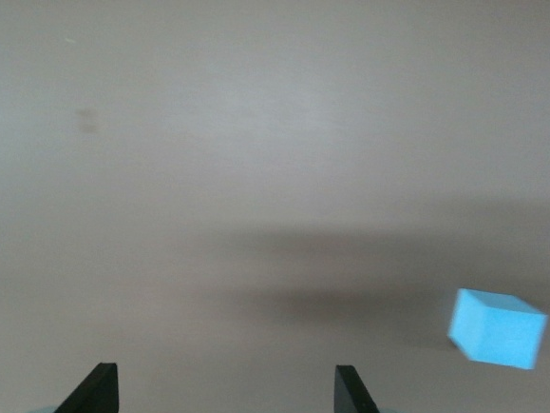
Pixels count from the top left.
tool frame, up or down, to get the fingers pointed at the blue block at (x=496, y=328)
down
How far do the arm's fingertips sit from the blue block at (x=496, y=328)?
0.35 m
